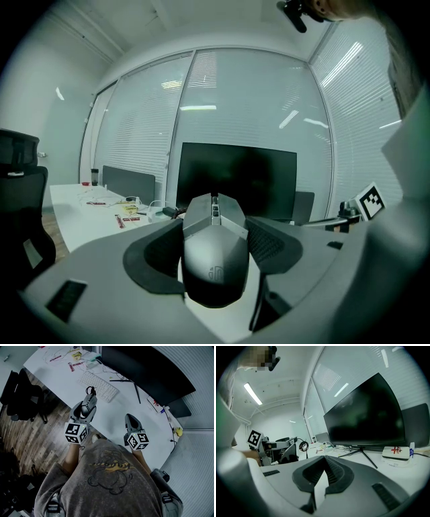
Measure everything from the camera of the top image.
Prompt: If I'm looking through this camera, how far away is the computer mouse located at <213, 252>? In centimetres, please. A rough figure will do.
Response: 6

Prompt: Find the real distance, not the image one, between the computer mouse located at <213, 252> and the spot at pixel <215, 156>. In centimetres, please. A rough figure will do.
Response: 44

Prompt: Figure out whether the spot at pixel <195, 217> or the spot at pixel <154, 212> is nearer the camera.
Response: spot at pixel <195, 217>

Prompt: Which is the more distant of the spot at pixel <215, 156> and the spot at pixel <219, 205>?
Response: spot at pixel <215, 156>

